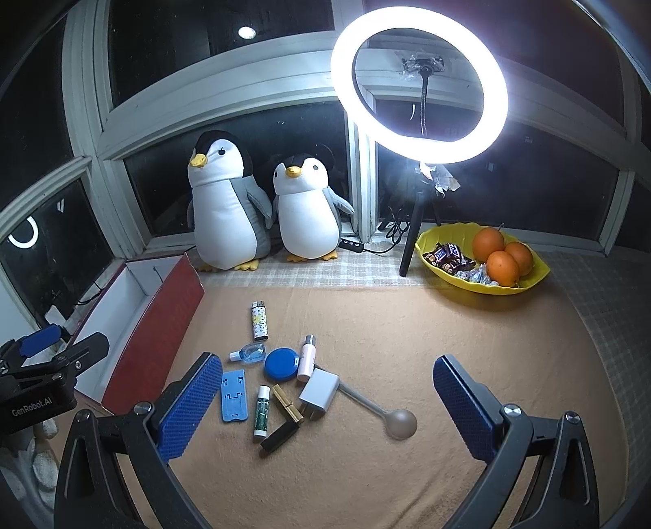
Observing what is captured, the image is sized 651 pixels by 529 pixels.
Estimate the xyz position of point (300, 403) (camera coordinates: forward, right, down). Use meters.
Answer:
(0.298, -0.033, 0.157)

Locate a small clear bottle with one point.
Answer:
[249,352]

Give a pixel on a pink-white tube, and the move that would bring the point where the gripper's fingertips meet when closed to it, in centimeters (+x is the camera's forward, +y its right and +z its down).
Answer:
(306, 357), offset (20.2, -2.8, 6.5)

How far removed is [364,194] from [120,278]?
0.56 metres

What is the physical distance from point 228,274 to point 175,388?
47.8 cm

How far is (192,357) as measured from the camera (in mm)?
360

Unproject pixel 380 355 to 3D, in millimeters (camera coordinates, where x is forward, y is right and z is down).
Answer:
(342, 77, 104)

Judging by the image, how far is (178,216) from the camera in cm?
62.7

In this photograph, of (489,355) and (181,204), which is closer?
(489,355)

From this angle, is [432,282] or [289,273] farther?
[289,273]

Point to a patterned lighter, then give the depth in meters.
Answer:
(259, 322), 0.396 meters

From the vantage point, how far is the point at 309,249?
1.635ft

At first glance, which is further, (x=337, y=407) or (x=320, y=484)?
(x=337, y=407)

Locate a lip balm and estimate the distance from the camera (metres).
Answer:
(261, 412), 0.277 metres

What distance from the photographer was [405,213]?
47.8 cm

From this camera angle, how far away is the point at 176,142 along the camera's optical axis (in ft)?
1.55

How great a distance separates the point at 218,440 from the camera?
0.26 metres

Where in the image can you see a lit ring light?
(419, 81)

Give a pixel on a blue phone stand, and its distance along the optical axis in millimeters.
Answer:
(233, 395), 304 millimeters

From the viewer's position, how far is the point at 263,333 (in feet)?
1.24

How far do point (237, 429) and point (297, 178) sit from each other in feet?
1.35

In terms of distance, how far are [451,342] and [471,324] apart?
57mm

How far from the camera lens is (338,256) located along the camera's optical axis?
0.53m
